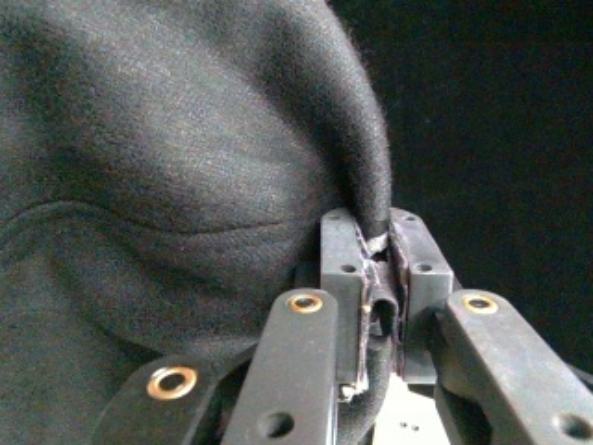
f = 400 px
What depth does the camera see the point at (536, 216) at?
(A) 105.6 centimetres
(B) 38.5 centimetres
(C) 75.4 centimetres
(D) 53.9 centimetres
(A) 105.6 centimetres

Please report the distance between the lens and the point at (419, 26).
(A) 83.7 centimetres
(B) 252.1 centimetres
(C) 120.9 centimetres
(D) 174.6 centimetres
(C) 120.9 centimetres

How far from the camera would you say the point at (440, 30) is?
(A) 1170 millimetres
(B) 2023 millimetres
(A) 1170 millimetres

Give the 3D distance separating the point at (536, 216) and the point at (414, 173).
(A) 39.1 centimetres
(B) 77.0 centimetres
(A) 39.1 centimetres

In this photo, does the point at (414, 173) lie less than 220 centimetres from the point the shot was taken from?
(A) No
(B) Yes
(B) Yes

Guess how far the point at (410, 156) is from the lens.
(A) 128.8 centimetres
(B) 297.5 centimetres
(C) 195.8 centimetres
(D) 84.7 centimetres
(A) 128.8 centimetres

